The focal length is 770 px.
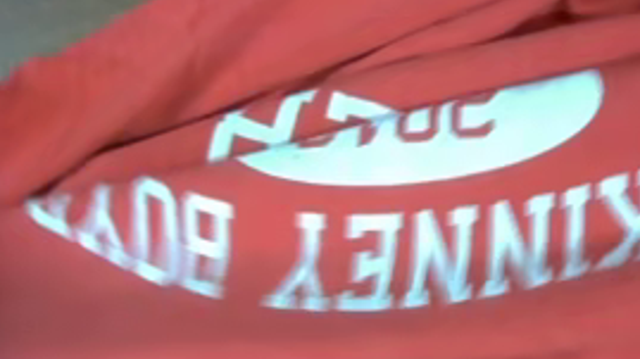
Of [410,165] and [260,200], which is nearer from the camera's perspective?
[410,165]

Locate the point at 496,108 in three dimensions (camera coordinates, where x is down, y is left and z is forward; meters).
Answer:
(-0.026, -0.064, 0.275)

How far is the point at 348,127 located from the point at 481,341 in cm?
9.6

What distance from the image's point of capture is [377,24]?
0.984ft

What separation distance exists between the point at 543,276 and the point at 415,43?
0.329 feet

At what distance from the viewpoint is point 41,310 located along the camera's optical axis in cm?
33.1

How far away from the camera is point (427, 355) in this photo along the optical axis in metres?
0.291

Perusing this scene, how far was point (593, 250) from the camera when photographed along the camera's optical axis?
0.267m

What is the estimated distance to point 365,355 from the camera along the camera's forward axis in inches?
11.71

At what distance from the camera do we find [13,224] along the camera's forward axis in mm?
335

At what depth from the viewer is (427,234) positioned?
0.924 ft

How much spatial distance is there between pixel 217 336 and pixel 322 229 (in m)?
0.063

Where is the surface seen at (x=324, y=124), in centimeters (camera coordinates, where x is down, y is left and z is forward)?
(-2.1, -0.3, 30.0)

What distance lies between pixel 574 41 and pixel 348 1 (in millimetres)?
89

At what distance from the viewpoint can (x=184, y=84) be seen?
32.8cm

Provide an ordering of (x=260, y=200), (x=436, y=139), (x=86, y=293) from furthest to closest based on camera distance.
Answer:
(x=86, y=293) → (x=260, y=200) → (x=436, y=139)

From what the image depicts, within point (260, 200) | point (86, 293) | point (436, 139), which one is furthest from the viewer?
point (86, 293)

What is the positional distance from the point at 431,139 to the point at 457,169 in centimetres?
1.5

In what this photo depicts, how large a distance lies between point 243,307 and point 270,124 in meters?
0.073

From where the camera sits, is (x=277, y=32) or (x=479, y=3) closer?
(x=479, y=3)

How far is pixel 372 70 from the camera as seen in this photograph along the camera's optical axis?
0.977 feet

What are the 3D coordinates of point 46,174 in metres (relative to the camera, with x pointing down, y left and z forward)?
(-0.002, 0.112, 0.337)
